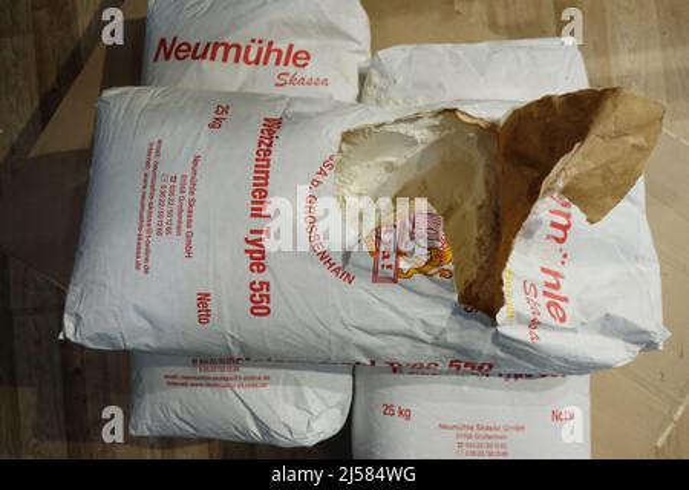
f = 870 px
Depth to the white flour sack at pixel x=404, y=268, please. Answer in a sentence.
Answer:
The camera is 0.98 meters from the white flour sack at pixel x=404, y=268.
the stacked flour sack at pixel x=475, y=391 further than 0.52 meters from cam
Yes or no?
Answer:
Yes
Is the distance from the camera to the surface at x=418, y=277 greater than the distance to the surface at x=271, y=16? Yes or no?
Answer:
No
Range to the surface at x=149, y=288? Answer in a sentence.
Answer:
It's roughly 1.01 meters from the lens.
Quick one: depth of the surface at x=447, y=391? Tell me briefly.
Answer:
1.13 meters from the camera.
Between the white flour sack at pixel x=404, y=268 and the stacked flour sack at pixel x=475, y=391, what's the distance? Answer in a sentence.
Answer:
They're about 0.24 meters apart.
